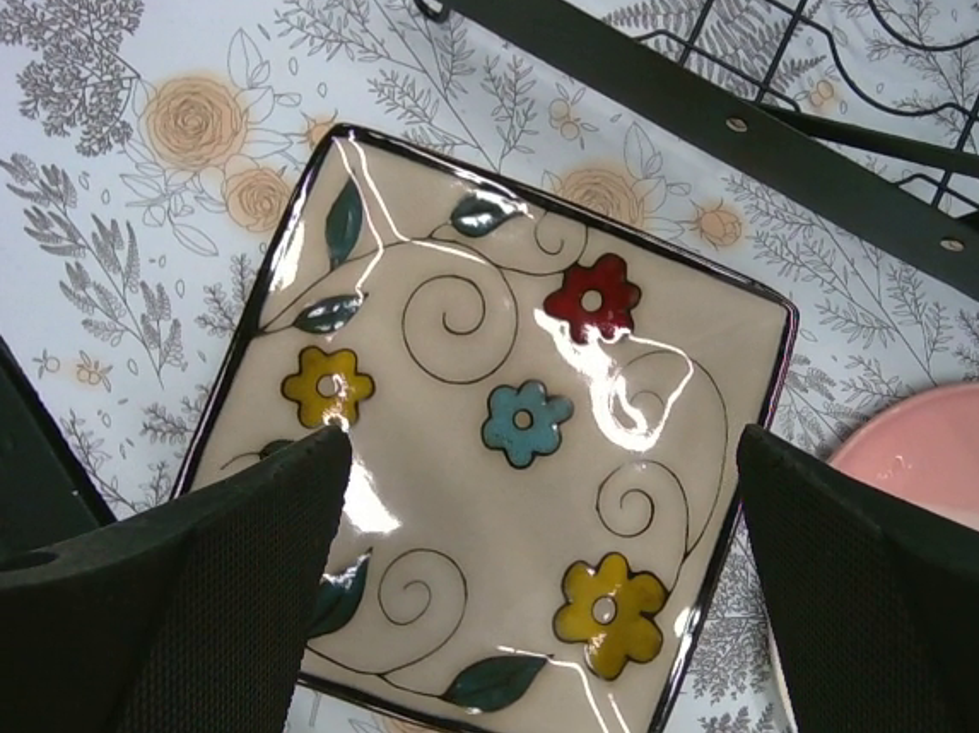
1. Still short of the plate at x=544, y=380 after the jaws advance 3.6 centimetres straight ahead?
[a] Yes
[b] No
[a]
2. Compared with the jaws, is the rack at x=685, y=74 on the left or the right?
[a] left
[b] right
[b]
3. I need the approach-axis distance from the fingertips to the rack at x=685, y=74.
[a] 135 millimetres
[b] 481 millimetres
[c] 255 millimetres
[a]
